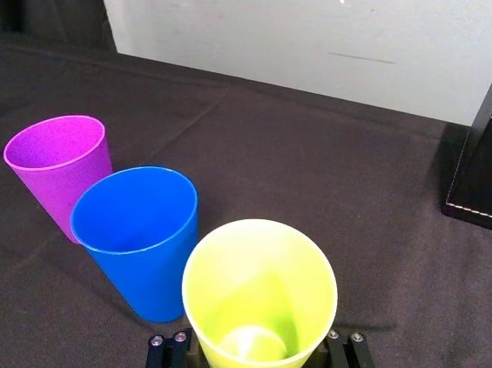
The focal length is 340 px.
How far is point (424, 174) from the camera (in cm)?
30.5
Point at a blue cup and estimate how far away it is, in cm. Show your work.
Location: (134, 220)
Opposite edges: (134, 168), (134, 311)
Apparent size = 311 - 168 = 143 px
Actual size ≈ 8.5 cm
Distance = focal length × actual size / apparent size = 340 × 8.5 / 143 = 20.2 cm
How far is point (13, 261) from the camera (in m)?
0.256
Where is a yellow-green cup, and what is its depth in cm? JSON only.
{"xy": [259, 285], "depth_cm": 17.0}
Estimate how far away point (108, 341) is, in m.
0.206
